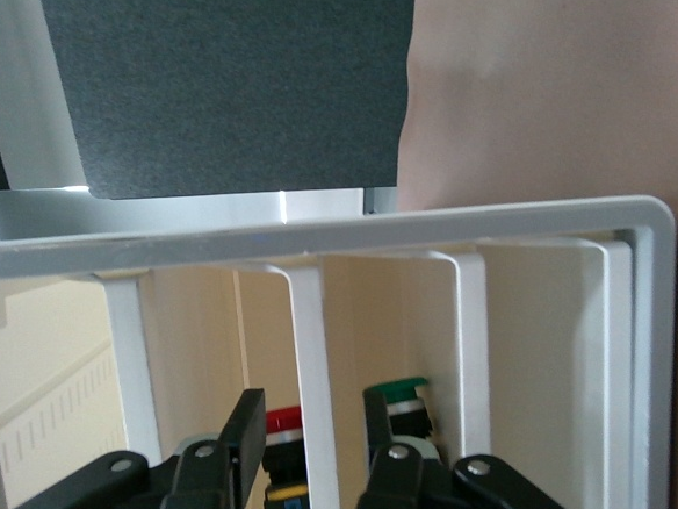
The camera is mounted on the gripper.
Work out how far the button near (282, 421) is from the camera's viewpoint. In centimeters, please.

23.9 centimetres.

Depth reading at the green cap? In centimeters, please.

25.0 centimetres.

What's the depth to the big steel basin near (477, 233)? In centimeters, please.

Can't see any big steel basin.

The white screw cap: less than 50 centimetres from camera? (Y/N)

White screw cap not found.

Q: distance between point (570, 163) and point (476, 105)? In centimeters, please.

13.4 centimetres.

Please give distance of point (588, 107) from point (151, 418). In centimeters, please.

25.6 centimetres.

